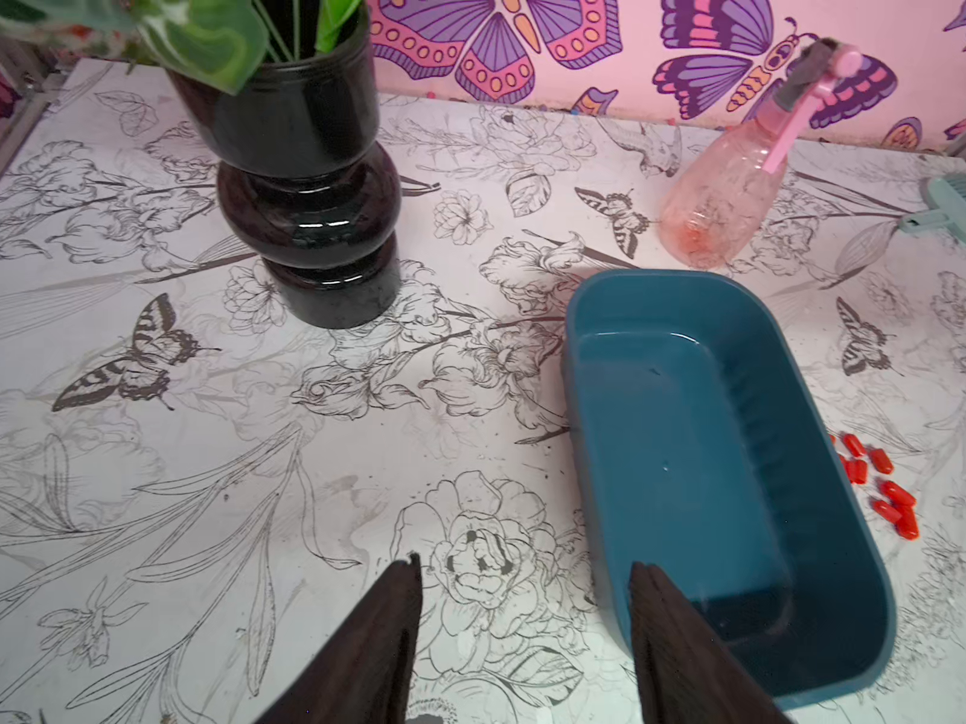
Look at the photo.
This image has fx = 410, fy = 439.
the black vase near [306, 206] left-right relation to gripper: left
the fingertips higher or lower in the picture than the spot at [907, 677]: higher
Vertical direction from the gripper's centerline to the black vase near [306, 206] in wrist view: up
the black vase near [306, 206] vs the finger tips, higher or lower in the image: higher
